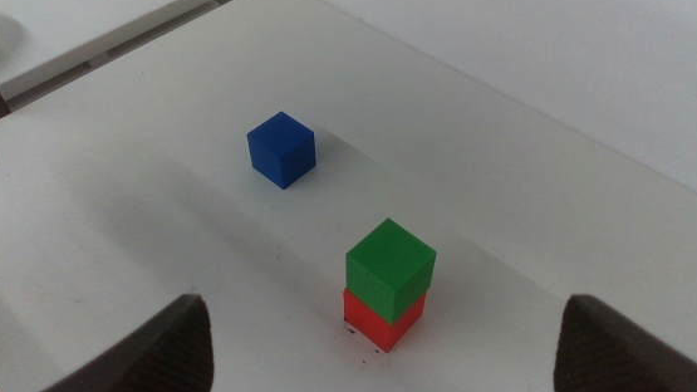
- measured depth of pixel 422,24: 72.6 centimeters.
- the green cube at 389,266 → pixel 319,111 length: 29.7 centimeters.
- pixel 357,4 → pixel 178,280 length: 46.3 centimeters.
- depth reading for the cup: Not found.
